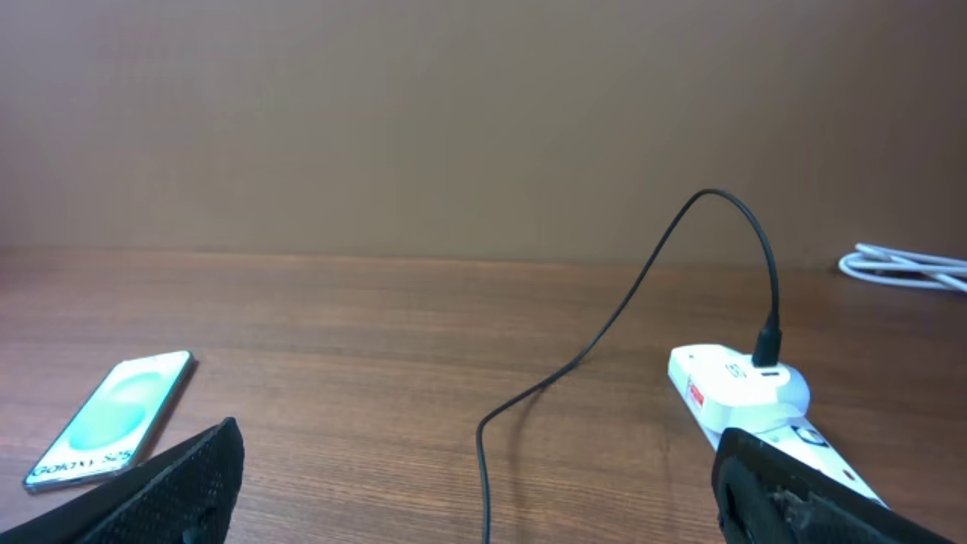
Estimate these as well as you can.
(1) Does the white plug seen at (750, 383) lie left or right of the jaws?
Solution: right
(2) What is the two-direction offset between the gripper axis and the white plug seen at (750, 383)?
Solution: 170 mm to the right and 122 mm down
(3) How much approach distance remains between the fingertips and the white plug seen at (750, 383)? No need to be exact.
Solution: about 181 mm
